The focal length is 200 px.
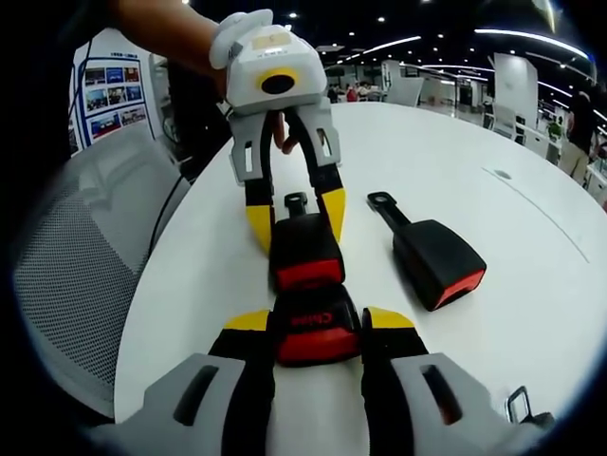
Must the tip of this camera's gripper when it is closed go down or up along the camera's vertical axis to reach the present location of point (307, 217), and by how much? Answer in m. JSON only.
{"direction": "up", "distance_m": 0.068}

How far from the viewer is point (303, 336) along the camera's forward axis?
9.6 cm

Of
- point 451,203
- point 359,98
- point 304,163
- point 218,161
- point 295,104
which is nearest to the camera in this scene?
point 295,104

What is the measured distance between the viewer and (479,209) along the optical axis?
0.185 metres

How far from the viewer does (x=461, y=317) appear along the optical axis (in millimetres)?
98

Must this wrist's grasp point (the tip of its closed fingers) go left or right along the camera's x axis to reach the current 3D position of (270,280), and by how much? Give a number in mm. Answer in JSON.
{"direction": "left", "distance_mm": 35}

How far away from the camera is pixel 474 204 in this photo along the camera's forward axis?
194 mm

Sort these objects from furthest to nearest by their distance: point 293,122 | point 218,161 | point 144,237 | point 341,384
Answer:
1. point 218,161
2. point 144,237
3. point 293,122
4. point 341,384

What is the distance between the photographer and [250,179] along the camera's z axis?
162mm

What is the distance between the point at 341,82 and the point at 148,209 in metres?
6.401

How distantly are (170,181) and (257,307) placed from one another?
332 mm

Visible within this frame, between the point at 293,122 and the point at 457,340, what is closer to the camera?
the point at 457,340

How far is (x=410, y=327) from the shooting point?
0.260 feet

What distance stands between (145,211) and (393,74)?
6619 mm

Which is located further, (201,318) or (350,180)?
(350,180)

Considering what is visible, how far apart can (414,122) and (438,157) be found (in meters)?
0.417

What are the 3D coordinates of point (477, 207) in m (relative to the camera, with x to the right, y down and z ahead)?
(0.212, -0.021, 0.188)

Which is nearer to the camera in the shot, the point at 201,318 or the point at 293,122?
the point at 201,318

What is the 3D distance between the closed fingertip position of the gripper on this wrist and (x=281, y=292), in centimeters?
2.9

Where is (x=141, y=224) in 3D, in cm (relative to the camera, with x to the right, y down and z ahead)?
(-26.3, 0.1, 23.3)

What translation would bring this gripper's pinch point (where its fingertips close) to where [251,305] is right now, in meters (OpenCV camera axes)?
(-0.047, -0.002, 0.010)

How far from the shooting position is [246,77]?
0.097 m

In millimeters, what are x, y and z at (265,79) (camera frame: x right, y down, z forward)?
(-28, -91, 100)

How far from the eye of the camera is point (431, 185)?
24.1 centimetres

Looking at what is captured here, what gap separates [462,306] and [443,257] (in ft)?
0.139

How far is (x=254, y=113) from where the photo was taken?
0.483 feet

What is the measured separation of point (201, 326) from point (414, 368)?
14.0 cm
